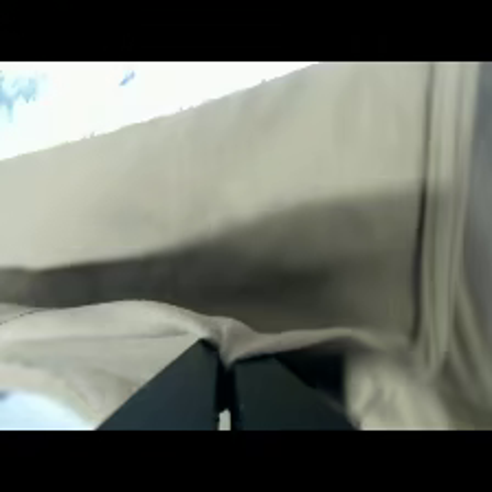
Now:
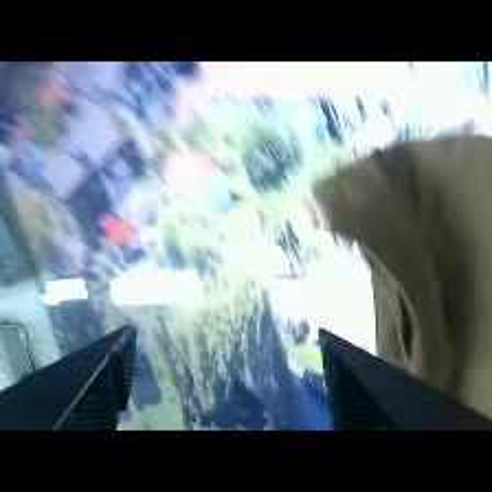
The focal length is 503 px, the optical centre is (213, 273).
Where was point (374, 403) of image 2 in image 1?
on the gripper
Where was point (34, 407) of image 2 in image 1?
on the gripper
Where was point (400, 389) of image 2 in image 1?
on the gripper
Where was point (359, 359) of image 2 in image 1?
on the gripper
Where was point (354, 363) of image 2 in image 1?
on the gripper
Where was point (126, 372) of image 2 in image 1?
on the gripper
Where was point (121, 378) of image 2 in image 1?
on the gripper
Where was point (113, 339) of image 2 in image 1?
on the gripper
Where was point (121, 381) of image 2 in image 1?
on the gripper
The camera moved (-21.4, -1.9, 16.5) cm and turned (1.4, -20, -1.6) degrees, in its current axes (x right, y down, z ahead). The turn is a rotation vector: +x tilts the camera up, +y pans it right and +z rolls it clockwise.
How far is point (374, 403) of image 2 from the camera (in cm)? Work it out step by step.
In image 1: it moves with the camera, so can't triangulate
Depth by eye ≈ 11.9 cm
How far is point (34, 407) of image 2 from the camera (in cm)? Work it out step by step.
In image 1: it moves with the camera, so can't triangulate
Depth by eye ≈ 10.7 cm
